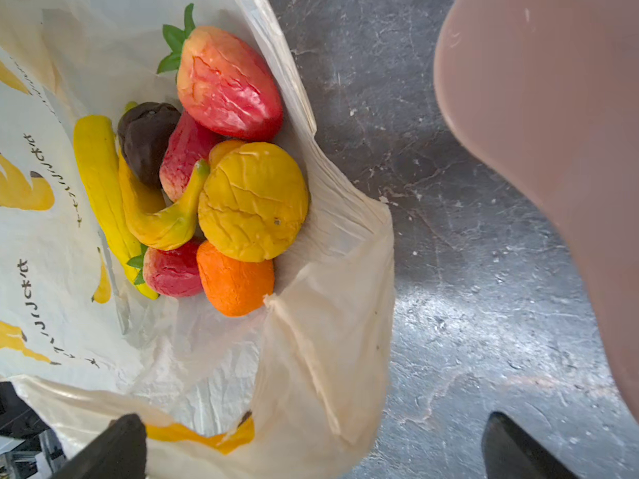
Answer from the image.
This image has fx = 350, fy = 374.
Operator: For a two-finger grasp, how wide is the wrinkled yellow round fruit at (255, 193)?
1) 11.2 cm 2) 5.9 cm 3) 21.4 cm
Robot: 2
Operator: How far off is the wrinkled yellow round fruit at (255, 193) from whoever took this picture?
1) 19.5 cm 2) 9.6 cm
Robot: 1
